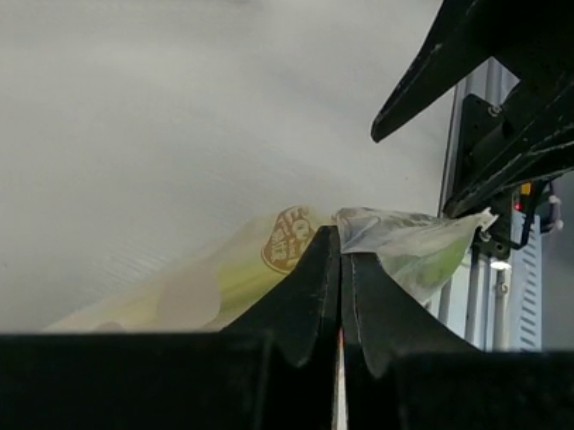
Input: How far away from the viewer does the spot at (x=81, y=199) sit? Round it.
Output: That's 39 cm.
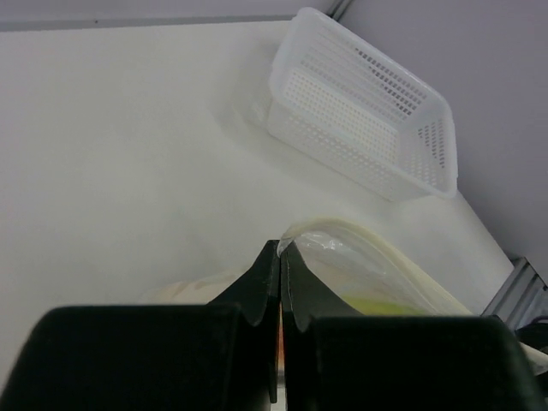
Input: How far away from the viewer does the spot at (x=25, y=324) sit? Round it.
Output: That's 31 cm.
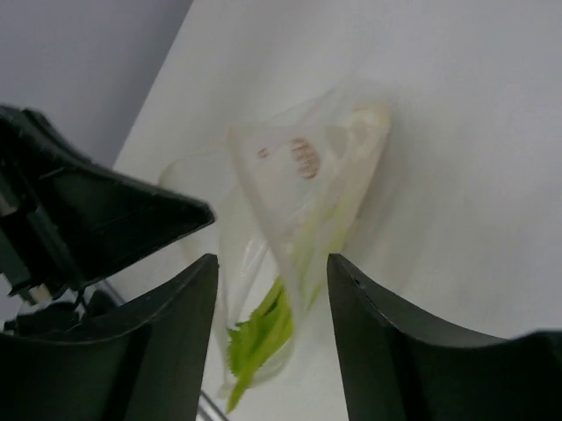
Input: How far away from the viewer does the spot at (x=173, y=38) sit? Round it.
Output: That's 70 cm.
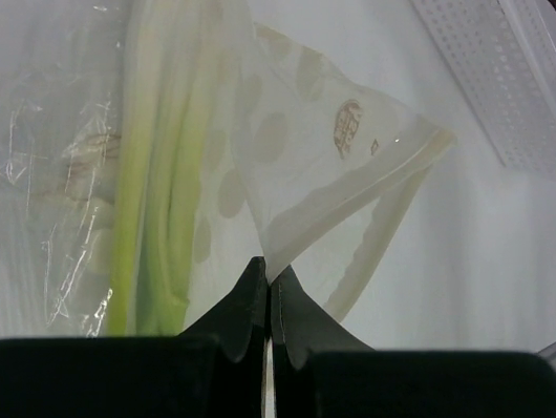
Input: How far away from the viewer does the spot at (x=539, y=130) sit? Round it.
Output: That's 40 cm.
